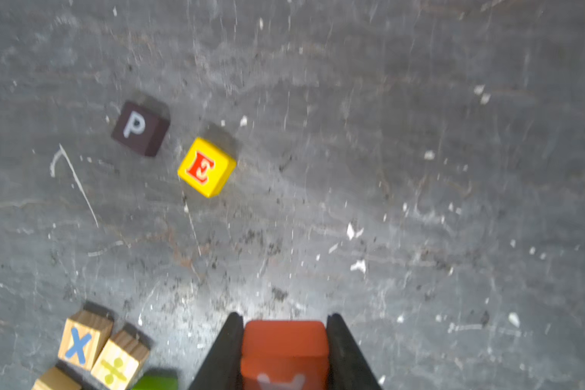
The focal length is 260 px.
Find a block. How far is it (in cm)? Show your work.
Location: (207, 166)
Edges: (185, 156), (226, 181)
Span in the image = √((226 - 185)² + (181 - 156)²) = 48 px
Actual span ≈ 3.2 cm
Depth = focal length · actual span / span in the image = 260 · 3.2 / 48 = 17.3 cm
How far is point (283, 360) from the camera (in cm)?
8.1
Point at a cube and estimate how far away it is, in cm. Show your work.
Location: (87, 328)
Edges: (64, 331), (103, 346)
Span in the image = √((103 - 64)² + (346 - 331)²) = 42 px
Actual span ≈ 3.2 cm
Depth = focal length · actual span / span in the image = 260 · 3.2 / 42 = 19.8 cm
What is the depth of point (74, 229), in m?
0.208
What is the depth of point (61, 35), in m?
0.205
